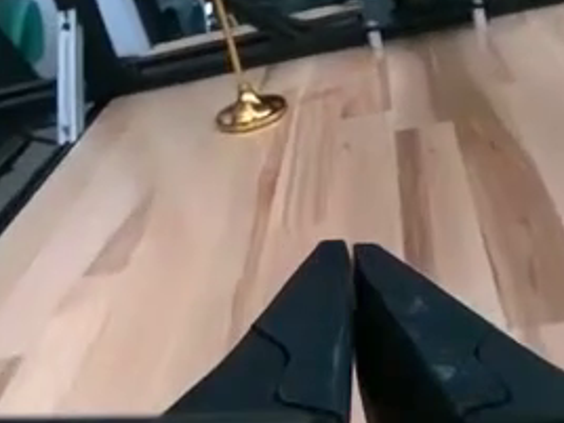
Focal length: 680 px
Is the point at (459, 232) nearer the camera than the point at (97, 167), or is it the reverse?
The point at (459, 232)
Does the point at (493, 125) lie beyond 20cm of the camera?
Yep
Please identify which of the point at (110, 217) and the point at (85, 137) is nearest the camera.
The point at (110, 217)
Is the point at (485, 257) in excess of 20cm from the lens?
Yep
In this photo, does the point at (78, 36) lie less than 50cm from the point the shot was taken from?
Nope
